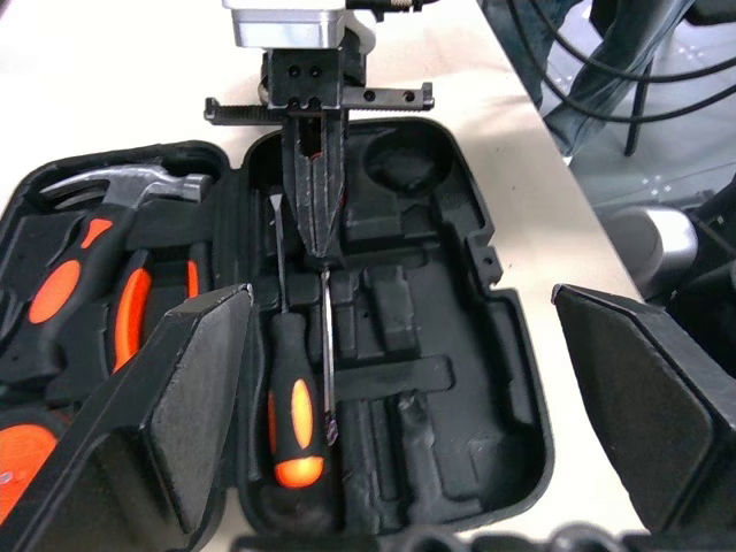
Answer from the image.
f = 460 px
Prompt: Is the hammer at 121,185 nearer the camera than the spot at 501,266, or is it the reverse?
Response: spot at 501,266

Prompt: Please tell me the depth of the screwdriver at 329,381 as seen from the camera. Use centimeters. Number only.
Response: 21.7

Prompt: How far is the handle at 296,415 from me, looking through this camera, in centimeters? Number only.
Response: 20.4

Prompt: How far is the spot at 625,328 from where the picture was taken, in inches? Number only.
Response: 3.0

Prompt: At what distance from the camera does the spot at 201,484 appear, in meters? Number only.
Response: 0.073

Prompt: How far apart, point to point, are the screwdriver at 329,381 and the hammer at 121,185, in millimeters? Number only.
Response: 181

